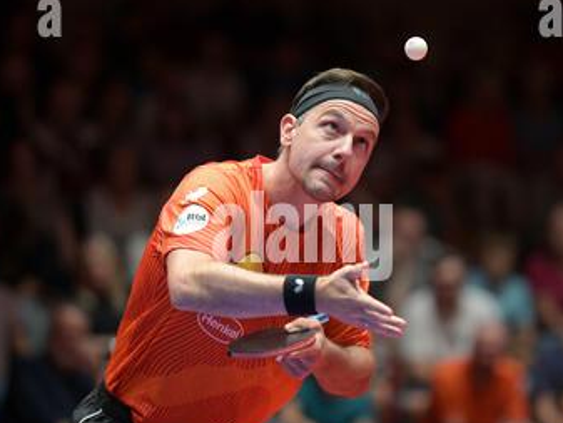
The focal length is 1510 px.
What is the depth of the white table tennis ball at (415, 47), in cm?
564.1
